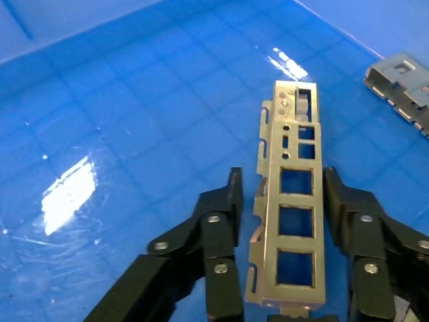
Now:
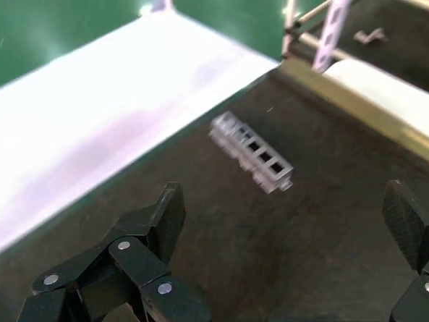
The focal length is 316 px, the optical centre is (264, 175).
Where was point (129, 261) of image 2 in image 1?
on the gripper
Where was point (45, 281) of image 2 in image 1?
on the gripper
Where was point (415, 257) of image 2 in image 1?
on the gripper
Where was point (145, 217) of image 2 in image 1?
on the gripper
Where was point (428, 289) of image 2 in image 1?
on the gripper
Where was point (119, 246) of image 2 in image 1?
on the gripper
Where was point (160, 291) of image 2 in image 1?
on the gripper
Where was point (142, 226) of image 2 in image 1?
on the gripper
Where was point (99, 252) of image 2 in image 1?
on the gripper
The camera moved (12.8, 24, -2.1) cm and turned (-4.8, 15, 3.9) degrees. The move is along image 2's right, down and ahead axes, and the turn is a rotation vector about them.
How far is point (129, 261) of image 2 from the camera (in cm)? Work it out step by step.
In image 1: it moves with the camera, so can't triangulate
Depth ≈ 9.7 cm
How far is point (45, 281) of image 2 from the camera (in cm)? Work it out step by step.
In image 1: it moves with the camera, so can't triangulate
Depth ≈ 9.0 cm
